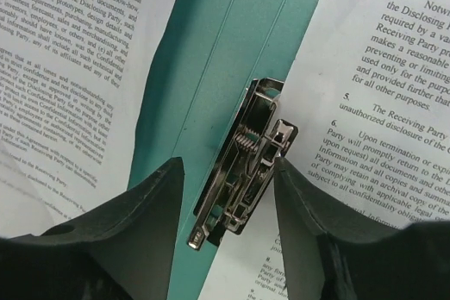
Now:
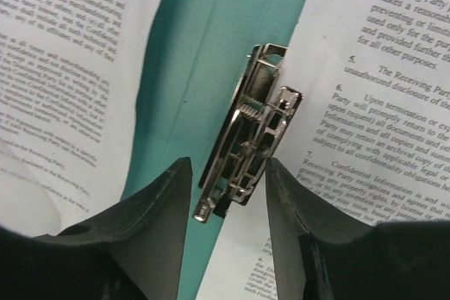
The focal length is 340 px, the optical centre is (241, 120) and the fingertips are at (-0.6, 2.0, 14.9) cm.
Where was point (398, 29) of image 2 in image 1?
[392, 70]
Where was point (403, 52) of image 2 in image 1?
[397, 92]
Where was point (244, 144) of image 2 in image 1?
[240, 173]
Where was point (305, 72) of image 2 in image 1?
[301, 107]
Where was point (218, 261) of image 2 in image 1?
[210, 291]
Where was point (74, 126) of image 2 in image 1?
[78, 146]
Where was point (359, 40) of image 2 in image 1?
[353, 78]
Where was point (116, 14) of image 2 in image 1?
[124, 43]
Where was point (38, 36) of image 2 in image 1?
[52, 60]
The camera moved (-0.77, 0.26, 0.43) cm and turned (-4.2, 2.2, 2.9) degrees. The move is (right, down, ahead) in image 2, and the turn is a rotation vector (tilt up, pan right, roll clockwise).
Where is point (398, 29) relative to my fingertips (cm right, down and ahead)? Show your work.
Same point in image 1: (392, 70)
Lens distortion: small
Without the rotation = (392, 70) rotated by (4.2, -2.2, -2.9) degrees = (375, 38)
Parallax in x = 375 - 398 = -23 px
Pixels from centre = 375 - 241 = 134 px
Depth = (focal length * move right - pixels from centre * move ahead) / parallax = (340 * (-0.77) - 134 * 0.43) / (-23) = (-261.8 - 57.62) / (-23) = -319.42 / (-23) = 13.9 cm
Right of the camera = (x - centre x) * depth / focal length = (398 - 241) * 13.9 / 340 = 6.4 cm
Down from the camera = (y - centre y) * depth / focal length = (29 - 120) * 13.9 / 340 = -3.7 cm
Offset = (right, down, depth) - fingertips = (6.4, -3.7, 13.9) - (-0.6, 2.0, 14.9) = (7.0, -5.7, -1.0) cm
Would closing now pinch that exact spot? no
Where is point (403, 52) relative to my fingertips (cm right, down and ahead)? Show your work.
Same point in image 1: (397, 92)
Lens distortion: small
Without the rotation = (397, 92) rotated by (4.2, -2.2, -2.9) degrees = (381, 60)
Parallax in x = 381 - 403 = -22 px
Pixels from centre = 381 - 241 = 140 px
Depth = (focal length * move right - pixels from centre * move ahead) / parallax = (340 * (-0.77) - 140 * 0.43) / (-22) = (-261.8 - 60.2) / (-22) = -322 / (-22) = 14.6 cm
Right of the camera: about 7.1 cm
Down from the camera: about -3.0 cm
Offset = (right, down, depth) - fingertips = (7.1, -3.0, 14.6) - (-0.6, 2.0, 14.9) = (7.7, -5.0, -0.3) cm
Would closing now pinch that exact spot? no
